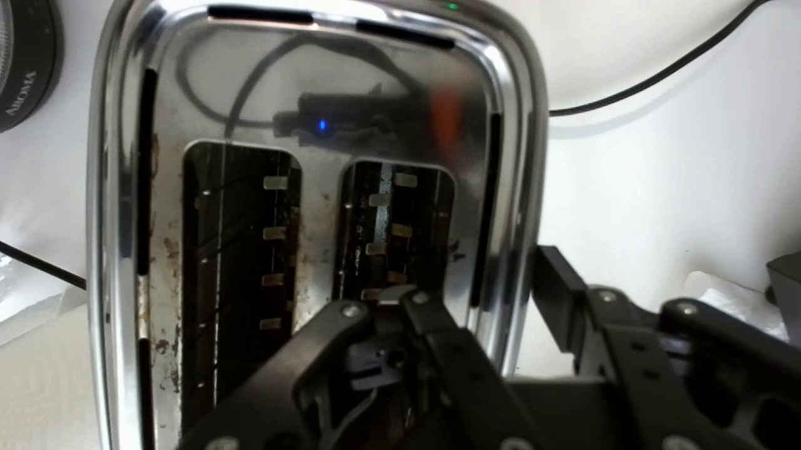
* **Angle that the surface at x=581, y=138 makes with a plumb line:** 90°
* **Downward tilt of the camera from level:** 78°
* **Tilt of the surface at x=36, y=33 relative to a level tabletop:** 81°
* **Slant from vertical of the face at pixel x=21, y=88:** 7°
